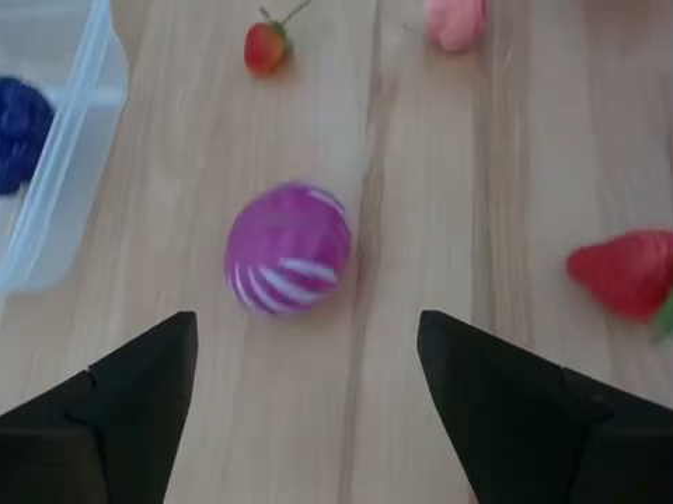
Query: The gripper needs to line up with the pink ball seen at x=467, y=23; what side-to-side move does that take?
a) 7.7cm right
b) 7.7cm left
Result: a
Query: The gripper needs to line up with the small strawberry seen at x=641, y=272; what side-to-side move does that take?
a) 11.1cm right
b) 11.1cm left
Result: a
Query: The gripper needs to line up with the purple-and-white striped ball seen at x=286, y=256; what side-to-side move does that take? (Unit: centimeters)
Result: 0.4cm left
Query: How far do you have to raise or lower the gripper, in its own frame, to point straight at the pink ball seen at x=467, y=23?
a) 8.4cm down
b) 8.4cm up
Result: b
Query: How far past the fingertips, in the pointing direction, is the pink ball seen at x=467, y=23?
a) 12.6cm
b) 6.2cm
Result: a
